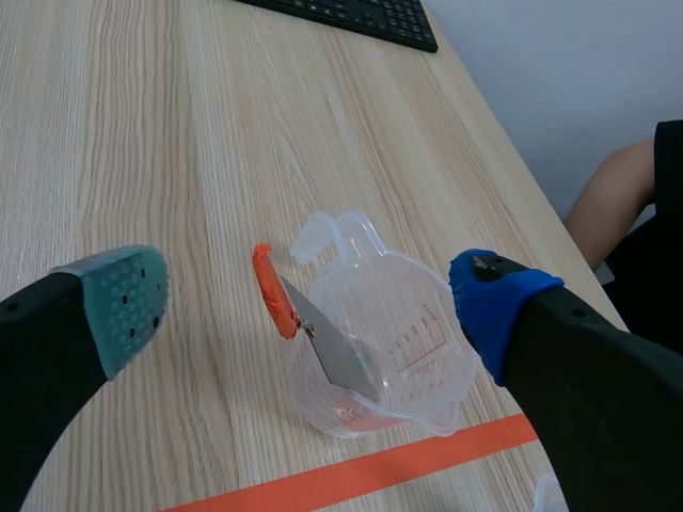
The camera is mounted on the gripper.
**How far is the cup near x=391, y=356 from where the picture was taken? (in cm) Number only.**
28.6

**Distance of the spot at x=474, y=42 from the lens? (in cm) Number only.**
68.8

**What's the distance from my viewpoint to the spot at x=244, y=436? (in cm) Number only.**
23.7

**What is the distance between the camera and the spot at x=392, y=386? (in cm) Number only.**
28.0

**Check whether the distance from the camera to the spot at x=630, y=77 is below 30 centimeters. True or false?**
False

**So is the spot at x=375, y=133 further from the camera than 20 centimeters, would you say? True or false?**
True

